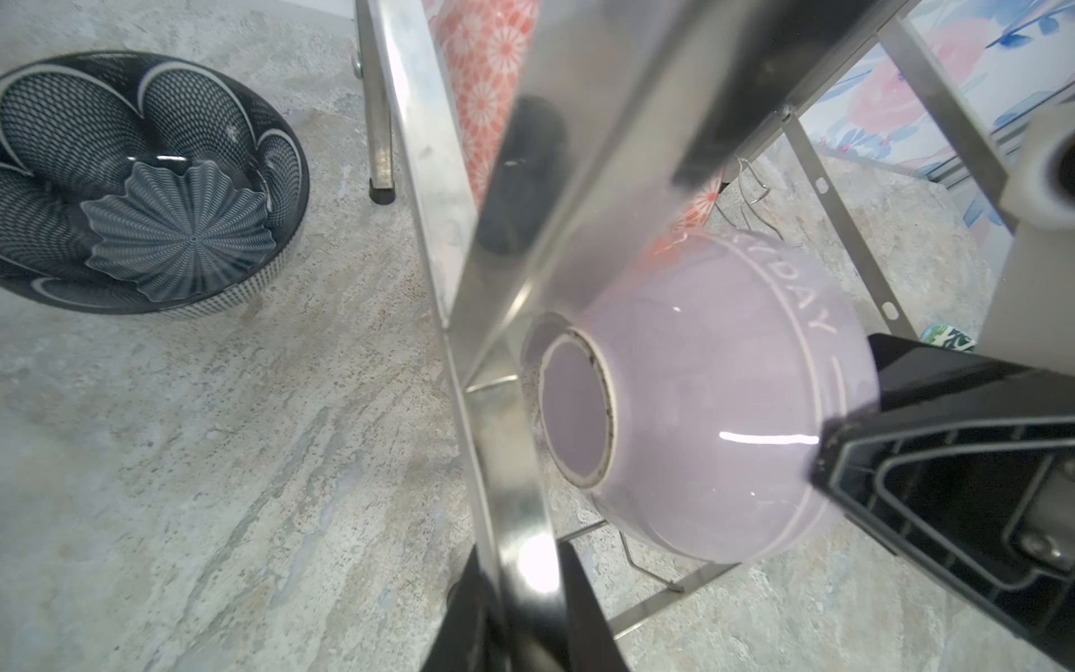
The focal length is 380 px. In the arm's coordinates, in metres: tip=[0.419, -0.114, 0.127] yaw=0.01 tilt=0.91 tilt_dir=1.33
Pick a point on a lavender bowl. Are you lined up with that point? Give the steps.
Lavender bowl: pixel (715, 407)
Where the gripper would land, going straight down: (526, 562)
Gap right in the picture ≈ 0.043 m
Gap up in the picture ≈ 0.034 m
Picture right, in the arm's axes = (cos(yaw), sin(yaw)) = (cos(0.01), sin(0.01)) = (1.000, 0.010)
Picture up, in the arm's axes = (-sin(yaw), cos(yaw)) = (-0.010, 1.000)
Move = gap right × picture right + gap up × picture up = 0.043 × (1.000, 0.010) + 0.034 × (-0.010, 1.000) = (0.043, 0.034) m
New position = tip + move = (0.419, -0.114) + (0.043, 0.034) = (0.462, -0.080) m
Length of the move = √(0.043² + 0.034²) = 0.055 m
Lined up (within 0.02 m)? 0.055 ≥ 0.02, so no
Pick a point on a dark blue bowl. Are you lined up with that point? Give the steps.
Dark blue bowl: pixel (146, 181)
Where the gripper would land, going straight down: (526, 562)
Gap right in the picture ≈ -0.164 m
Gap up in the picture ≈ 0.152 m
Picture right, in the arm's axes = (cos(yaw), sin(yaw)) = (cos(0.01), sin(0.01)) = (1.000, 0.010)
Picture up, in the arm's axes = (-sin(yaw), cos(yaw)) = (-0.010, 1.000)
Move = gap right × picture right + gap up × picture up = -0.164 × (1.000, 0.010) + 0.152 × (-0.010, 1.000) = (-0.166, 0.150) m
New position = tip + move = (0.419, -0.114) + (-0.166, 0.150) = (0.253, 0.036) m
Length of the move = √((-0.166)² + 0.150²) = 0.224 m
Lined up (within 0.02 m)? 0.224 ≥ 0.02, so no
